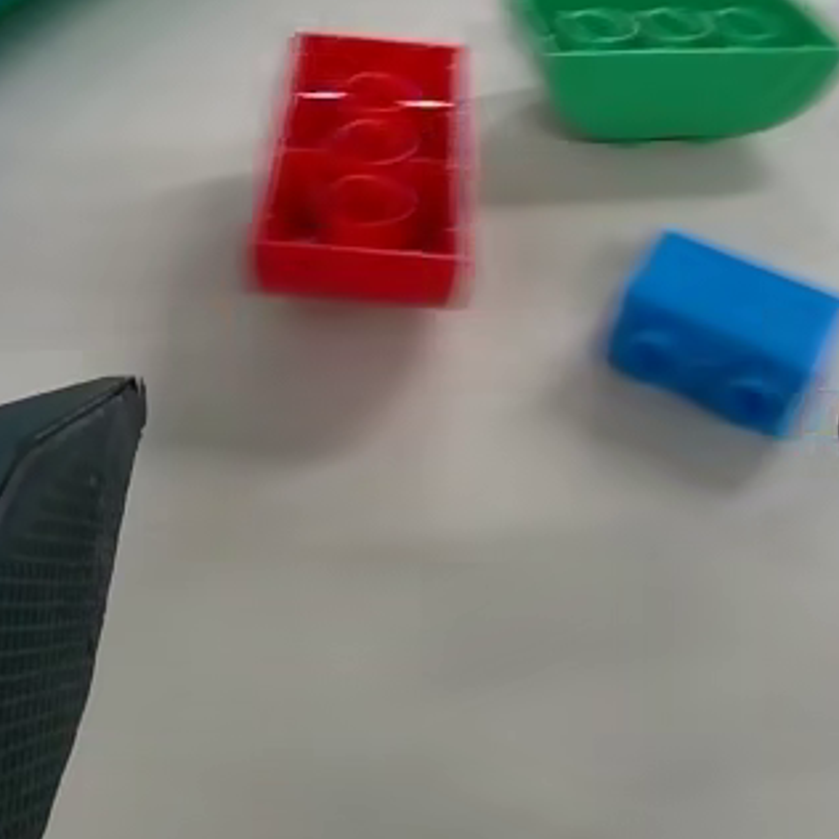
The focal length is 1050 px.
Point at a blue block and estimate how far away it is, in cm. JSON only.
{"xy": [720, 330], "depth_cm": 15.2}
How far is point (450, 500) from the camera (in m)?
0.146
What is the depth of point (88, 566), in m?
0.087
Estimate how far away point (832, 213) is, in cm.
20.1
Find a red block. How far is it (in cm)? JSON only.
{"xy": [359, 211], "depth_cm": 16.2}
